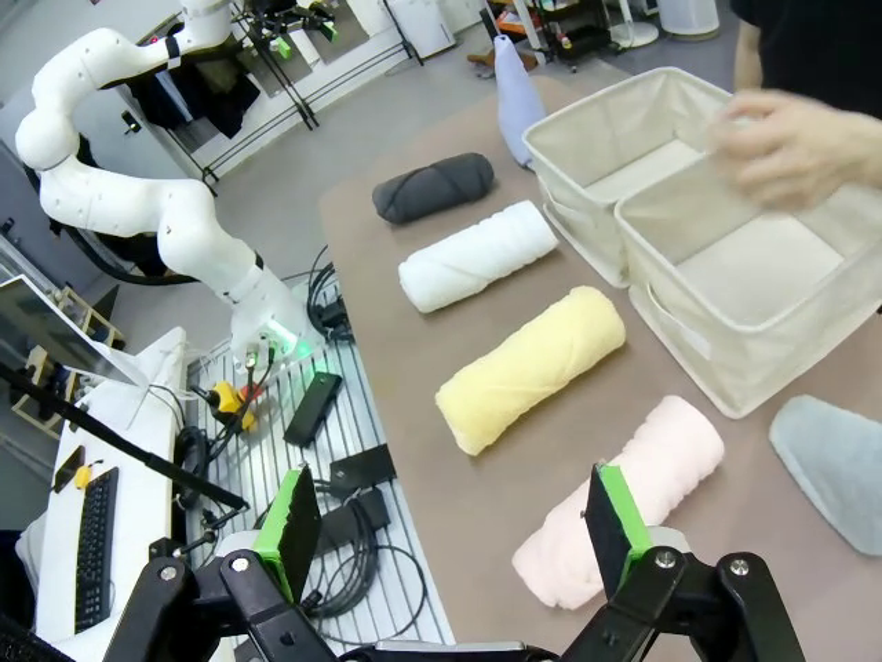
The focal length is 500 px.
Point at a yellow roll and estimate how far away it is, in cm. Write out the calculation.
Pixel: (558, 345)
Edges: (449, 427), (612, 303)
Apparent size = √((612 - 449)² + (427 - 303)²) = 205 px
Actual size ≈ 21.9 cm
Depth = focal length × actual size / apparent size = 500 × 21.9 / 205 = 53.4 cm
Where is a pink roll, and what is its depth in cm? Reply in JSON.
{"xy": [675, 448], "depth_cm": 39.7}
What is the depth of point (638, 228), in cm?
52.3
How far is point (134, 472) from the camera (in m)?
0.93
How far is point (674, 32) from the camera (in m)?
2.51
